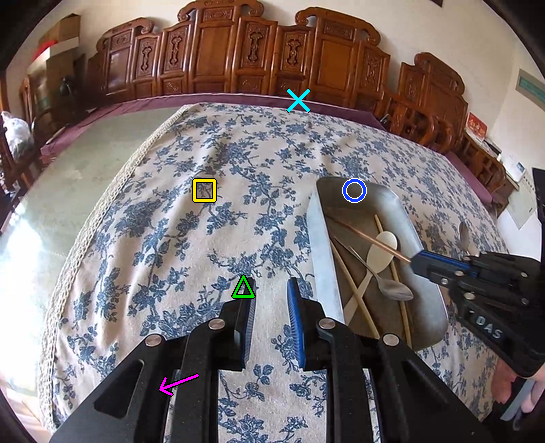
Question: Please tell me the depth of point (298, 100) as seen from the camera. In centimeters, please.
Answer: 98.0 cm

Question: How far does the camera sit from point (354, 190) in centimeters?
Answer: 25.9 cm

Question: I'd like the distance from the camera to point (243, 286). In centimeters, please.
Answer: 20.2 cm

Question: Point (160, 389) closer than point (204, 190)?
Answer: Yes

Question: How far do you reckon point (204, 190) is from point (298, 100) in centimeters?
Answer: 99.4 cm

